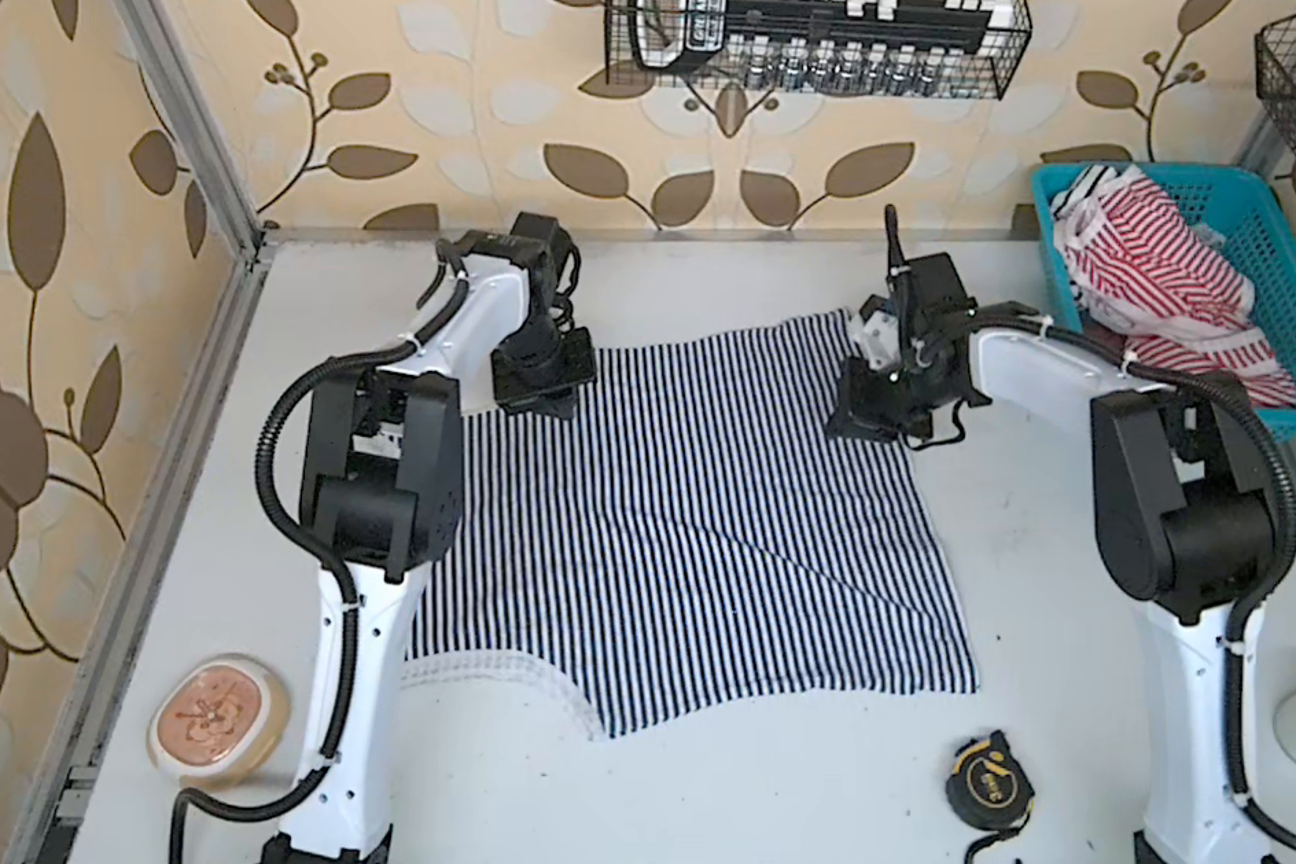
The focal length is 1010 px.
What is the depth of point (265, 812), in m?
0.663
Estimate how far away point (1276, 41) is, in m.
0.867
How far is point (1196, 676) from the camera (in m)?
0.617
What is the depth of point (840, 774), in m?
0.840
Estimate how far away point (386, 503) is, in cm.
65.2
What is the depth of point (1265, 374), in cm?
101.2
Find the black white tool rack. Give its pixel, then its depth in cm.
(809, 29), 85.8 cm
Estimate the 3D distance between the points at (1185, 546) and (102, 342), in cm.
95.2
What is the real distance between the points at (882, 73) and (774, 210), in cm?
35.9
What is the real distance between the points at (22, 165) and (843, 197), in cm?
83.5
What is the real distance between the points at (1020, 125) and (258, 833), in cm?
99.6
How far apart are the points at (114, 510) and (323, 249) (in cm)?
38.3
